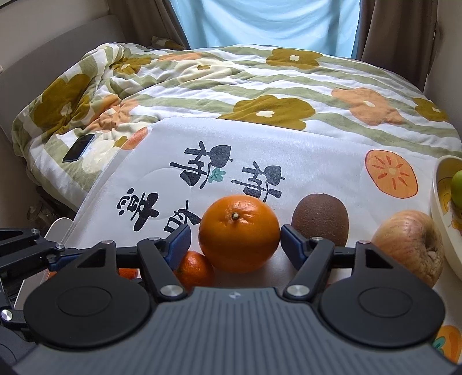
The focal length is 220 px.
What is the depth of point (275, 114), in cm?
59.8
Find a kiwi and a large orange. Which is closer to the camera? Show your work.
Kiwi: at (320, 219), depth ≈ 15.0 cm
Large orange: at (238, 234), depth ≈ 11.5 cm
Compare the depths: 11.5 < 15.0
Answer: large orange
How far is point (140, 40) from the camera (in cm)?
127.1
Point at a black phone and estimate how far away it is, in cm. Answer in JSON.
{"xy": [79, 147], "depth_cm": 58.8}
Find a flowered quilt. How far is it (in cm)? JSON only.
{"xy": [259, 86], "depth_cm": 74.9}
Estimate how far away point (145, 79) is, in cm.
84.2
